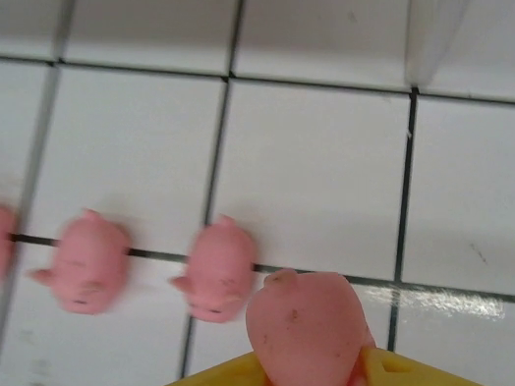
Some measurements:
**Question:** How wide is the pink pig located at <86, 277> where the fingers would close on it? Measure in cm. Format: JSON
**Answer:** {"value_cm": 3.6}

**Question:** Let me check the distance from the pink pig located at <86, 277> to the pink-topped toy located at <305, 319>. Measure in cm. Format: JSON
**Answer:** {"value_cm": 13.7}

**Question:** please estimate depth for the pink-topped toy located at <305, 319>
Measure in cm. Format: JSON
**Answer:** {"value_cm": 8.2}

